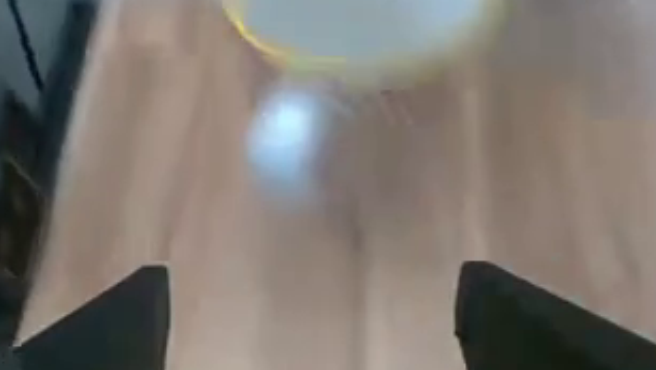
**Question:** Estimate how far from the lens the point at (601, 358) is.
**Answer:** 7.7 cm

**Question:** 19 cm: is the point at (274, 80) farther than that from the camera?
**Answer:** Yes

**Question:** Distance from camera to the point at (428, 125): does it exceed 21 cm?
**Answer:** Yes

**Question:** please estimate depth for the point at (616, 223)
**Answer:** 30.3 cm

